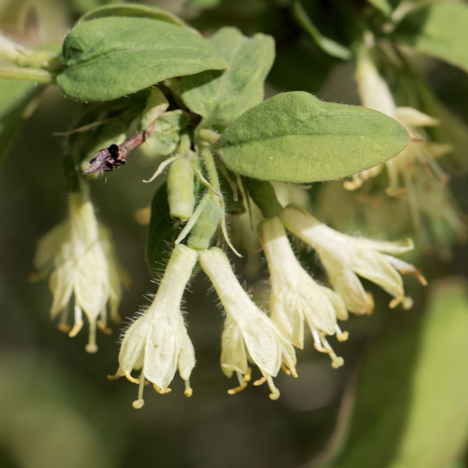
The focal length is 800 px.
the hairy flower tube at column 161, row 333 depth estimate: 7.7 cm
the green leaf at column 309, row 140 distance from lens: 7.2 cm
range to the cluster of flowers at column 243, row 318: 7.8 cm
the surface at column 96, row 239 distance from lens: 9.1 cm
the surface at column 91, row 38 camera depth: 7.7 cm
